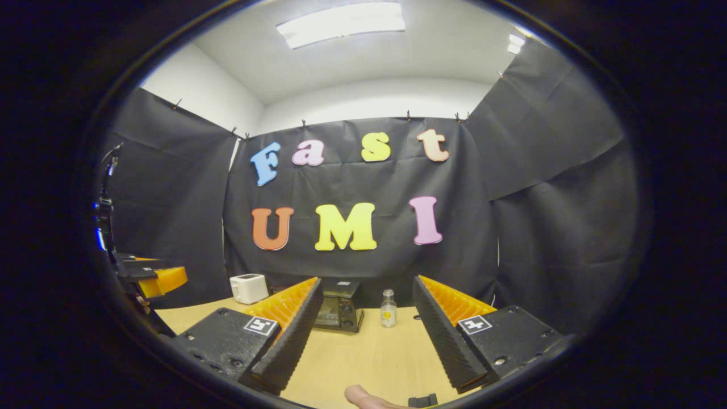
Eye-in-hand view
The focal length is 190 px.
(1) Quick one: how much further out is the surface at (x=363, y=98) than the surface at (x=321, y=166)? Answer in a sentence.
Solution: The extra depth of the surface at (x=363, y=98) over the surface at (x=321, y=166) is 63.4cm.
(2) What's farther from the viewpoint: the surface at (x=467, y=321) or the surface at (x=308, y=244)? Answer in a sentence.
Solution: Between the surface at (x=308, y=244) and the surface at (x=467, y=321), the one that lies farther from the camera is the surface at (x=308, y=244).
(3) Estimate the distance between the camera and the surface at (x=286, y=245). Answer in a sentence.
Solution: The picture puts the surface at (x=286, y=245) at a depth of 100.3cm.
(4) How far is it from the surface at (x=498, y=260) over to the surface at (x=286, y=245)? Answer in a sentence.
Solution: Measured in 3D, the distance from the surface at (x=498, y=260) to the surface at (x=286, y=245) is 127.6cm.
(5) Give the depth of the surface at (x=498, y=260) relative to the camera. Tell me briefly.
Solution: Measured from the camera, the surface at (x=498, y=260) is 82.1cm away.
